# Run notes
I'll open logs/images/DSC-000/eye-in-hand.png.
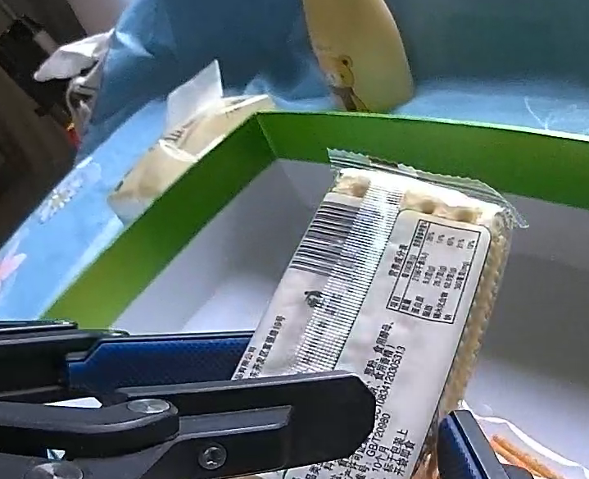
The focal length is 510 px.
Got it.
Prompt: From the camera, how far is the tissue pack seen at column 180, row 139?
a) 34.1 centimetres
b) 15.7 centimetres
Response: a)

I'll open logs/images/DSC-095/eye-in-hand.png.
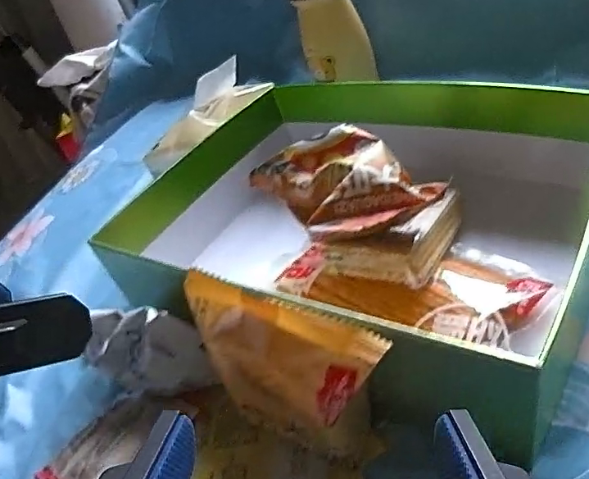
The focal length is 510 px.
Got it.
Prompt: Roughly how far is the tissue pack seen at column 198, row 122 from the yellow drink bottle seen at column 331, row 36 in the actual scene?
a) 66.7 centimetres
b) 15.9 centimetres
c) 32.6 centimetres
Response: b)

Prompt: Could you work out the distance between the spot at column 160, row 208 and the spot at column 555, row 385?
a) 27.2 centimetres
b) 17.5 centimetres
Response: a)

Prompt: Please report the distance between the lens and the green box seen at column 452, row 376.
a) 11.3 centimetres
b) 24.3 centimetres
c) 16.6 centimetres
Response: c)

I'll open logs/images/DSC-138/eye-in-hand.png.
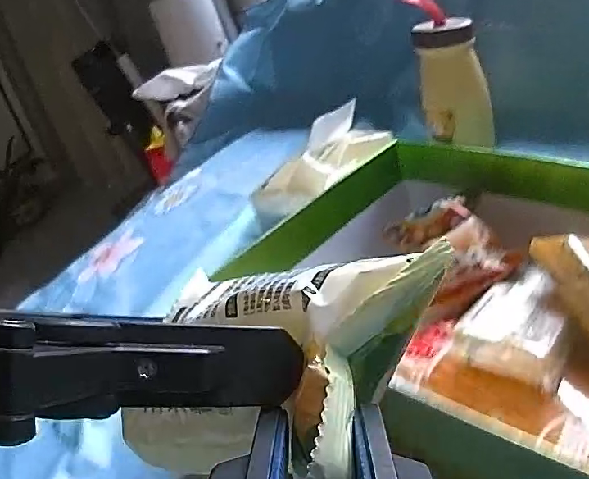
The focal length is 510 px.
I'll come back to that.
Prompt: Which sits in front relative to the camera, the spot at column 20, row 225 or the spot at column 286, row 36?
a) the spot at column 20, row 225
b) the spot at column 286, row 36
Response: b)

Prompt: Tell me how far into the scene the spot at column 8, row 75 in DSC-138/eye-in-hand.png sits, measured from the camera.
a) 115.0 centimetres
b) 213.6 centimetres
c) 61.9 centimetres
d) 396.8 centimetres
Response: b)

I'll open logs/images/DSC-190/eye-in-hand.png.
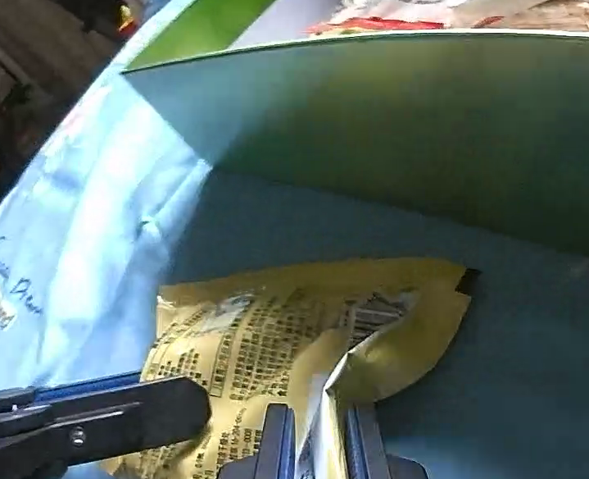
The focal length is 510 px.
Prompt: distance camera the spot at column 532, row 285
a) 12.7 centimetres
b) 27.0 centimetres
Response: a)

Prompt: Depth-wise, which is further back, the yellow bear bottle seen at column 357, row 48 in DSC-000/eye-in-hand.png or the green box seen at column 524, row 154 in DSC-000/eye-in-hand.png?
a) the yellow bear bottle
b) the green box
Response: a)

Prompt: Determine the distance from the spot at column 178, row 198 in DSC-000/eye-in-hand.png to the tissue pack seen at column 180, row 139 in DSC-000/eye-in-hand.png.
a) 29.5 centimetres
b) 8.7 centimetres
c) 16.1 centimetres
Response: b)

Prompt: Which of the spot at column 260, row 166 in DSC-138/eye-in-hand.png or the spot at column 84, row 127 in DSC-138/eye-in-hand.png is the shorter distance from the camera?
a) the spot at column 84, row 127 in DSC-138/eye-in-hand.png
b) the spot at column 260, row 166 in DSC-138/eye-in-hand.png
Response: b)

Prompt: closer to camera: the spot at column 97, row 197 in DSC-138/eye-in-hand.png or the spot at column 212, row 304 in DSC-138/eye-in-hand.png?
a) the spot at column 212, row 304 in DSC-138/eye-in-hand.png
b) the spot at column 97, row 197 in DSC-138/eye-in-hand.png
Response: a)

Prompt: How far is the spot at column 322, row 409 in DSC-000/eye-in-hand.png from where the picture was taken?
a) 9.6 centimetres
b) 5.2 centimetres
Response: a)

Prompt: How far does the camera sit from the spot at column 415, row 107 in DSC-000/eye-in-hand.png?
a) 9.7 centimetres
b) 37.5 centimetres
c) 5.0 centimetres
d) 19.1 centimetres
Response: b)

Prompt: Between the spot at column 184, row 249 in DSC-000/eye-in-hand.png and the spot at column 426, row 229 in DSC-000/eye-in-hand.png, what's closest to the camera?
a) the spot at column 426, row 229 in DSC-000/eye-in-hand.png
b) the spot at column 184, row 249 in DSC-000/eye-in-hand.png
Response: a)

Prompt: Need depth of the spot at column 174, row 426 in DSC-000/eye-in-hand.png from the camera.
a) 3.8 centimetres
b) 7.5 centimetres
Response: b)

